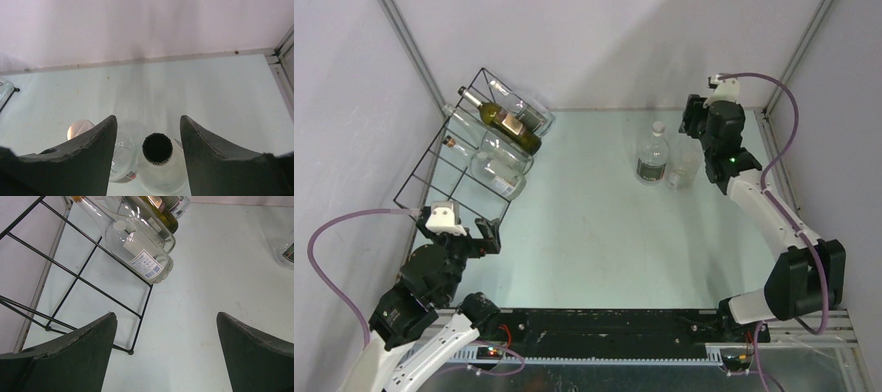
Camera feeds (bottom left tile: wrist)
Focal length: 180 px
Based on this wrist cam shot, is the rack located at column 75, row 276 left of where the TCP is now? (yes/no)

Yes

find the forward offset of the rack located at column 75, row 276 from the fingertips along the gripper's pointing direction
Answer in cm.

About 14.6 cm

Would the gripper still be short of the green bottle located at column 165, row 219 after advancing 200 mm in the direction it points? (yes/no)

Yes

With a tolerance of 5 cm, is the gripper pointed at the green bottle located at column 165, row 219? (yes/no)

No

